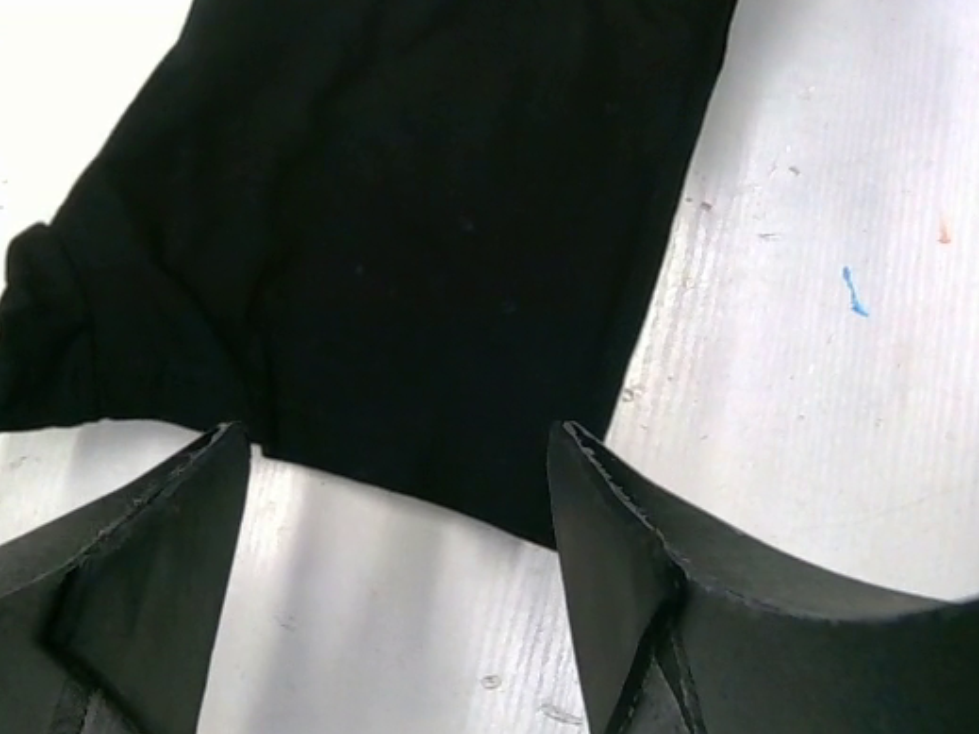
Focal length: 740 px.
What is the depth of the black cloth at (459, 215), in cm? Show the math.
Physical size ≈ 16.3 cm
Edges: (125, 114), (656, 276)
Apparent size = √((656 − 125)² + (276 − 114)²) = 555 px
Distance = focal length × physical size ÷ apparent size = 740 × 16.3 ÷ 555 = 21.7 cm
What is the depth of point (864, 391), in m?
0.23
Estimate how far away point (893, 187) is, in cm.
23.5
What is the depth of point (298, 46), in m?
0.22
